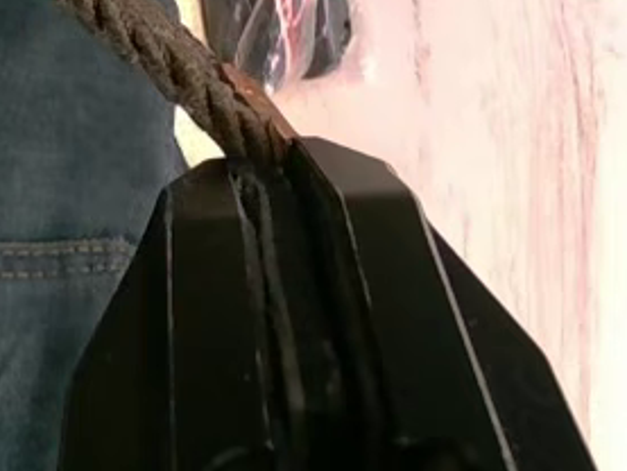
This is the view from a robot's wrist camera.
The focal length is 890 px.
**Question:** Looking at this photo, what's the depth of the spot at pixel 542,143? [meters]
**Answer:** 0.548

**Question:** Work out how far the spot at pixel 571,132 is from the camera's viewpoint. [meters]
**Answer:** 0.544

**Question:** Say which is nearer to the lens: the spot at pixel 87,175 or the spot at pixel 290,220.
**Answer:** spot at pixel 290,220

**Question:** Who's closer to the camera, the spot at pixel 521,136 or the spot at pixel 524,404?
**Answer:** spot at pixel 524,404

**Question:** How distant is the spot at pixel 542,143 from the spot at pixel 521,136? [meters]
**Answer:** 0.012

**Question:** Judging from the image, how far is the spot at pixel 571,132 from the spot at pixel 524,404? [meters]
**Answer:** 0.504

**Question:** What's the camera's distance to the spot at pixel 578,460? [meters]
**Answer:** 0.062

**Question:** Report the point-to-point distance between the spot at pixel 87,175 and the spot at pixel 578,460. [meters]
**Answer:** 0.209

